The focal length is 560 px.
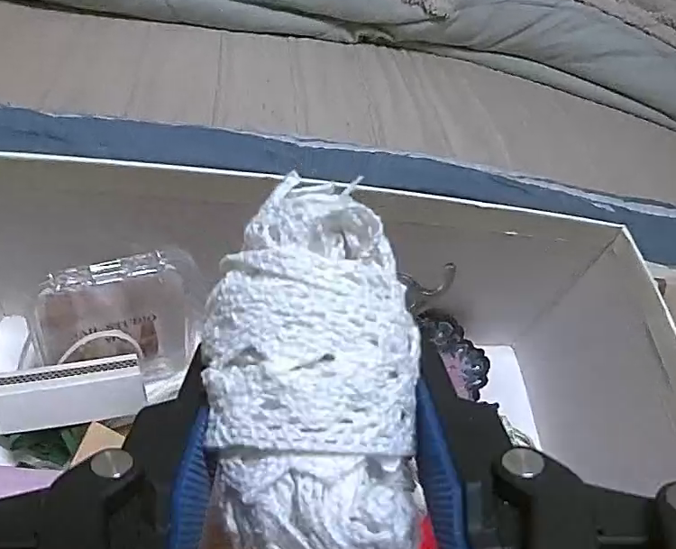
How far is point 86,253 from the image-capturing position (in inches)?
8.15

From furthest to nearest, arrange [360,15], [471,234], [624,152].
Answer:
[624,152] → [360,15] → [471,234]

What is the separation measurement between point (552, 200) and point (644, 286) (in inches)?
8.44

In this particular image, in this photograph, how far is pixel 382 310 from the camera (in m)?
0.10

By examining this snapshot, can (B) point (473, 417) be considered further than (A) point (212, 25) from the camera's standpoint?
No

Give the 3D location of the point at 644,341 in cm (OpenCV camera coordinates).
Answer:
(14.4, 3.4, 23.2)

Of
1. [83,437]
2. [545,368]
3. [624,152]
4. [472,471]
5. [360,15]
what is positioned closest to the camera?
[472,471]

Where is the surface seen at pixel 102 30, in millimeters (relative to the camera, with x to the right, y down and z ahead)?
(-206, -210, 418)

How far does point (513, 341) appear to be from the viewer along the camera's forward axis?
1.035 feet

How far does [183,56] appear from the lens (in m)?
0.43

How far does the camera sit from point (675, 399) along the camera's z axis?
21.0 cm

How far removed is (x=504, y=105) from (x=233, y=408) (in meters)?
0.53

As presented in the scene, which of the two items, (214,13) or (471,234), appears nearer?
(471,234)

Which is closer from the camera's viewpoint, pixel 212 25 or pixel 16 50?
pixel 16 50

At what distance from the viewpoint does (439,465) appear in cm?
8.5

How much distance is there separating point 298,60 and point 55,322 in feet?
1.16

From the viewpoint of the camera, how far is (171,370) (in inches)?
9.89

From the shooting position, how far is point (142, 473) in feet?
0.25

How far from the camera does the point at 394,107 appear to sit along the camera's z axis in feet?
1.56

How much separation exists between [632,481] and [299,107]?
14.08 inches

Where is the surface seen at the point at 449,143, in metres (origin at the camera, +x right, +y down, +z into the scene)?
(0.098, -0.113, 0.469)

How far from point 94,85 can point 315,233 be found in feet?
1.15

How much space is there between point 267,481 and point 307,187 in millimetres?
57
